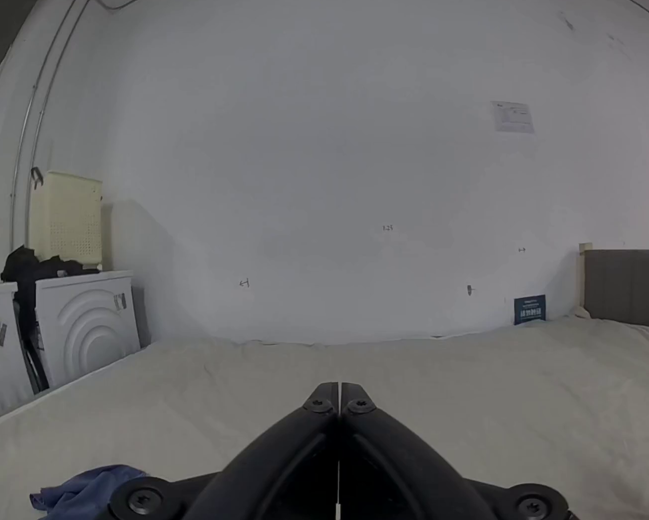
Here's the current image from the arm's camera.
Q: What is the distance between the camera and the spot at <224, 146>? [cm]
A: roughly 124.3 cm
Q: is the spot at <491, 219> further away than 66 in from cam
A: nope
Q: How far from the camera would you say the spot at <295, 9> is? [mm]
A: roughly 1172 mm
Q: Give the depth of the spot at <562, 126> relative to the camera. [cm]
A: roughly 99.6 cm
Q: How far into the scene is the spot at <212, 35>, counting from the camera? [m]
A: roughly 1.247 m
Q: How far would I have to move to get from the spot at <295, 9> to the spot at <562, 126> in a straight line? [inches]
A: roughly 61.5 in
